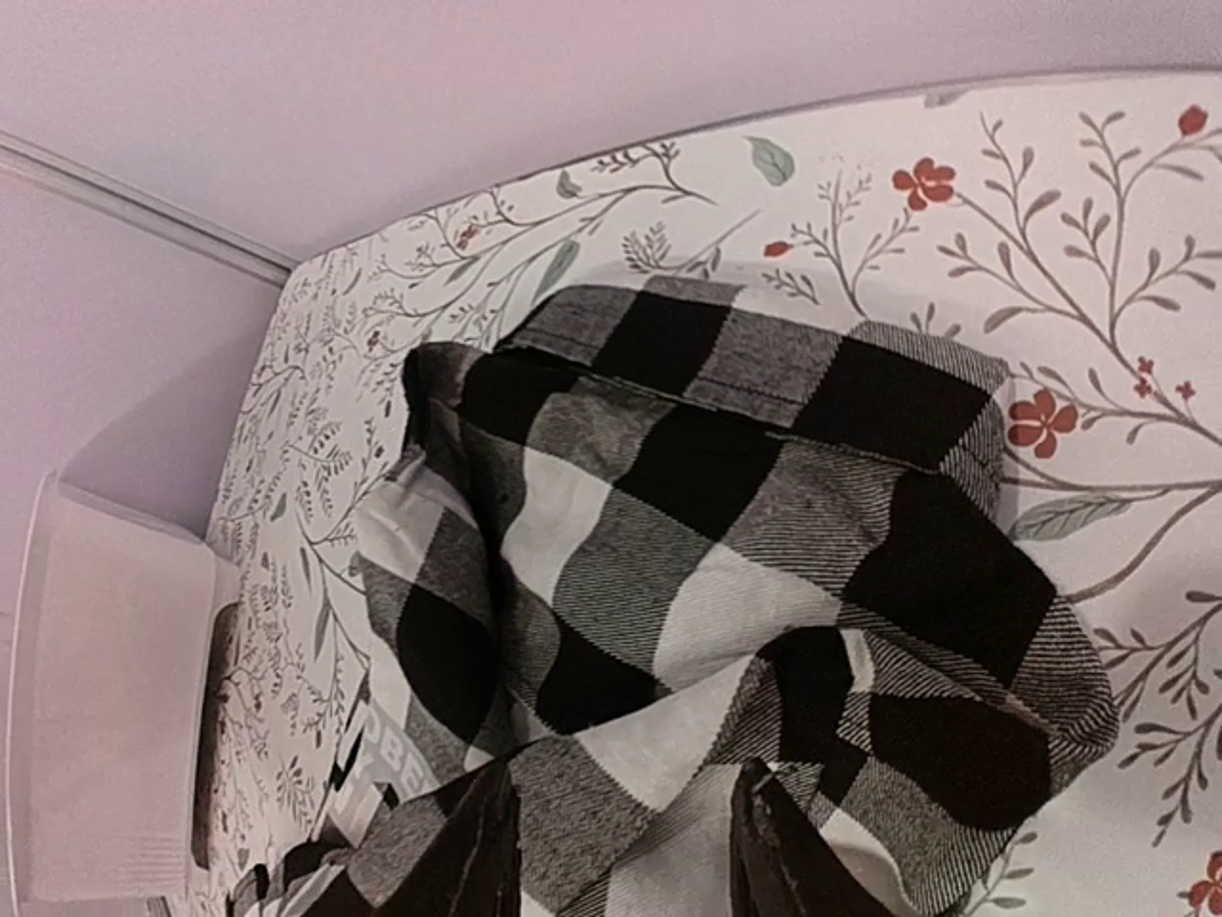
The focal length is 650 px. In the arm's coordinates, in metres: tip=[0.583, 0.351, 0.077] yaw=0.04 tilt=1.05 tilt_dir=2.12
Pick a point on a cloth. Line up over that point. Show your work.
Cloth: pixel (680, 543)
Where the gripper would land: (801, 758)
Gap right in the image: about -0.019 m
Gap up in the image: about 0.054 m
Image right, in the arm's axes = (cos(yaw), sin(yaw)) = (cos(0.04), sin(0.04)) = (0.999, 0.040)
Image up, in the arm's axes = (-sin(yaw), cos(yaw)) = (-0.040, 0.999)
Move = gap right * image right + gap up * image up = -0.019 * (0.999, 0.040) + 0.054 * (-0.040, 0.999) = (-0.021, 0.053) m
New position = tip + move = (0.583, 0.351) + (-0.021, 0.053) = (0.562, 0.404) m
Length of the move = sqrt((-0.021)^2 + 0.053^2) = 0.057 m
Already lined up (within 0.02 m)? 0.057 >= 0.02, so no
